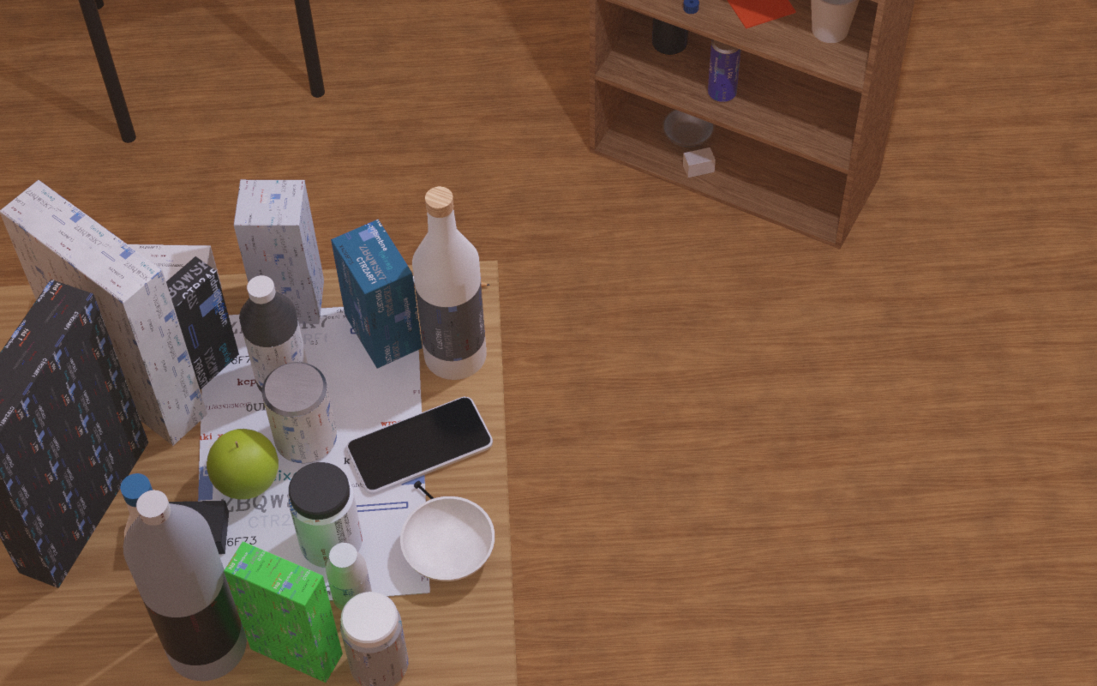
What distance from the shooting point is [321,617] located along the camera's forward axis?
1933mm

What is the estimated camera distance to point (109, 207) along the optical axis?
11.644ft

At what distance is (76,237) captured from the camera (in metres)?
2.010

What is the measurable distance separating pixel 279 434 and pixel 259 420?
0.292 feet

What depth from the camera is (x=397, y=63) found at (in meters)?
3.747

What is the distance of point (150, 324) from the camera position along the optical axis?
6.633 ft

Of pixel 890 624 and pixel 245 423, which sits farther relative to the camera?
pixel 890 624

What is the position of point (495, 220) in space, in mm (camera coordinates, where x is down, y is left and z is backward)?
(-230, 99, -3515)

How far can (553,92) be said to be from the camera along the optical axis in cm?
369.6

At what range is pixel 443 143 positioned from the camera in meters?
3.625

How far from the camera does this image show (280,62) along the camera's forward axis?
3756 millimetres

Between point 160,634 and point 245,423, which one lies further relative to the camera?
point 245,423

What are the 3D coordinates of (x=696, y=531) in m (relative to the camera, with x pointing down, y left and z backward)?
(0.316, -0.248, -3.130)

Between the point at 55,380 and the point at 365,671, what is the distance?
44.6cm

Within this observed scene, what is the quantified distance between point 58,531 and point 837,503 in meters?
1.511

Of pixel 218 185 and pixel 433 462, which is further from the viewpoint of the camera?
pixel 218 185

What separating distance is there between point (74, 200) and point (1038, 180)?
72.36 inches
